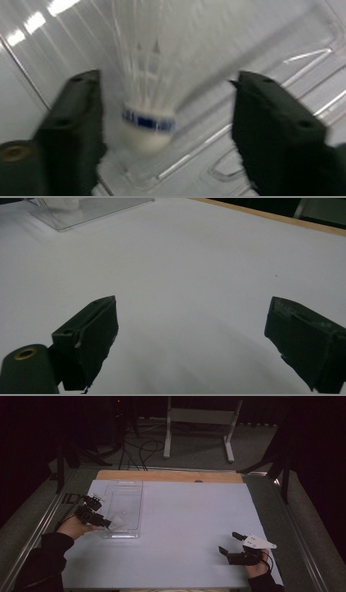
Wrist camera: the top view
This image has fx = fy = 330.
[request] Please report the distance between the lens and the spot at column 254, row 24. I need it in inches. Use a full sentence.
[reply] The distance between the lens and the spot at column 254, row 24 is 7.7 inches.
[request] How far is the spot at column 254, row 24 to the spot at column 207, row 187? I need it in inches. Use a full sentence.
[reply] Going straight from the spot at column 254, row 24 to the spot at column 207, row 187 covers 3.8 inches.
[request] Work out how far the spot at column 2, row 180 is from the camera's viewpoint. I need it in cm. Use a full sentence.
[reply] The spot at column 2, row 180 has a depth from the camera of 6.1 centimeters.
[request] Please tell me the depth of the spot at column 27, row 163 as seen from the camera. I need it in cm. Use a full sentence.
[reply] The spot at column 27, row 163 lies at roughly 6.6 centimeters from the camera.
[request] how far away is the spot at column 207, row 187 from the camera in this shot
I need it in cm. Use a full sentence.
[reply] Measured from the camera, the spot at column 207, row 187 is 18.8 centimeters away.
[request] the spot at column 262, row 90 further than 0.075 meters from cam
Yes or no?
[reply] Yes
